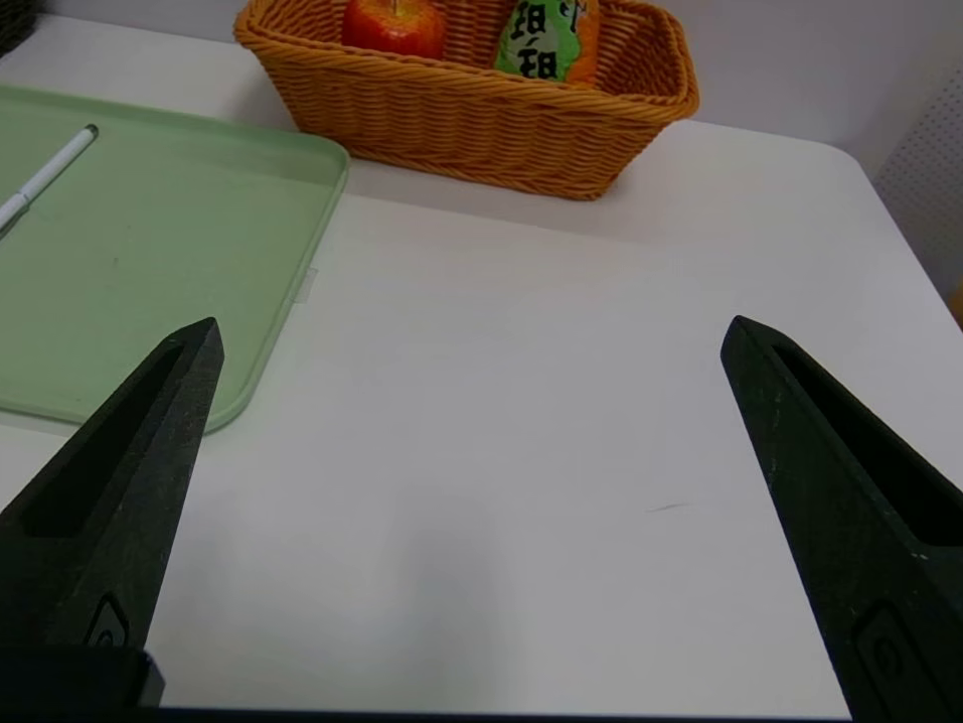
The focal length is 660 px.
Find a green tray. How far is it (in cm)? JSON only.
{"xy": [169, 235], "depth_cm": 38.5}
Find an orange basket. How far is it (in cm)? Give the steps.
Location: (446, 117)
Opposite edges: (283, 99), (697, 99)
Size in the image = 697 - 283 = 414 px
Physical size ≈ 26.2 cm
Distance from the camera = focal length × physical size / size in the image = 660 × 26.2 / 414 = 41.8 cm
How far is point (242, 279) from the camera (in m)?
0.365
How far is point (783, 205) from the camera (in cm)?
49.0
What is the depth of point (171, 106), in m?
0.502
